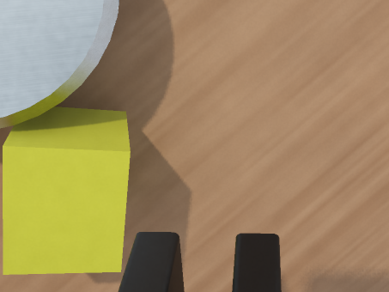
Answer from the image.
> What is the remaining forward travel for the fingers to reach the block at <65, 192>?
3.9 cm
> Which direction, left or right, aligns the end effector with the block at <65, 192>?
left
